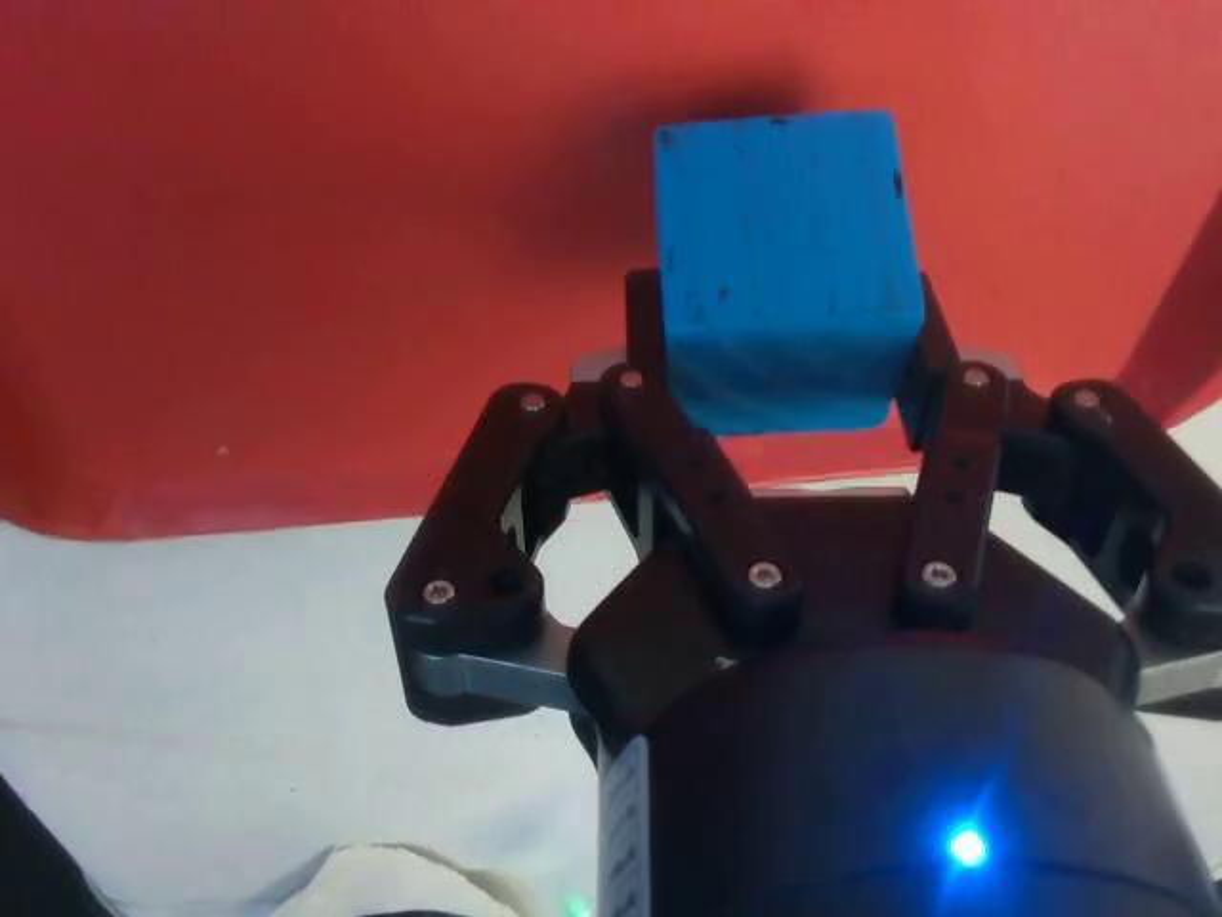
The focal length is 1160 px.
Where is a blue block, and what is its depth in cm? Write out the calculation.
Pixel: (791, 277)
Opposite edges: (781, 120), (801, 430)
Size in the image = √((801 - 781)² + (430 - 120)²) = 311 px
True size ≈ 6.1 cm
Distance from the camera = focal length · true size / size in the image = 1160 · 6.1 / 311 = 22.8 cm
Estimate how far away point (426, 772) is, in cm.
58.1
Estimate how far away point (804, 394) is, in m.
0.22
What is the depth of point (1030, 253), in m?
0.32
